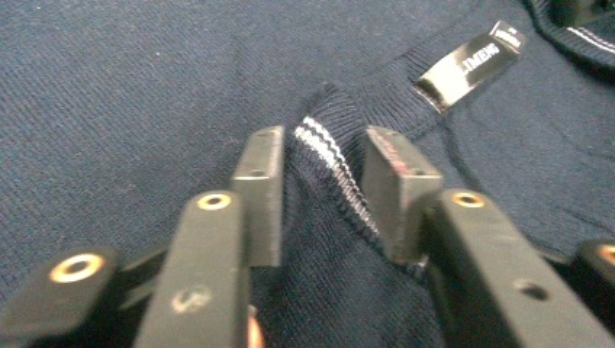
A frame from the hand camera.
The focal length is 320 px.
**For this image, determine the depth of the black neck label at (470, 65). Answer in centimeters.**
13.0

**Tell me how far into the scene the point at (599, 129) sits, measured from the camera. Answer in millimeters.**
140

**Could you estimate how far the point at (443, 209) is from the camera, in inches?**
2.7

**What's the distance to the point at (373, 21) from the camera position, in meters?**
0.136

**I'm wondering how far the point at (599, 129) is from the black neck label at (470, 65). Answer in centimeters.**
6.9

